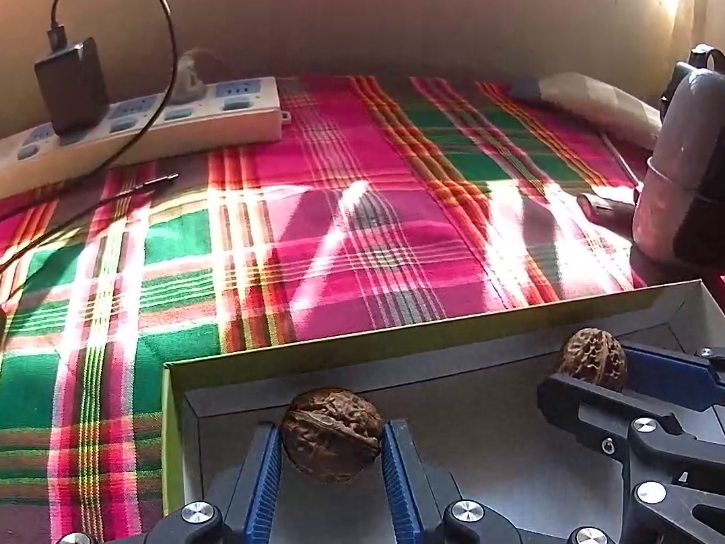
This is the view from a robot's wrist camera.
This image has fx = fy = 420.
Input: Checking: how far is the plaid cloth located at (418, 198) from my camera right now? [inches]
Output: 8.9 in.
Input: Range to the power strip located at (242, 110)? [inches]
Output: Close to 9.6 in.
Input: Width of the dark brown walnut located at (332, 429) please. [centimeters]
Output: I'd estimate 2.9 cm.
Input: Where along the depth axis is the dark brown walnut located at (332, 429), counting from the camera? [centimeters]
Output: 11.4 cm or so.
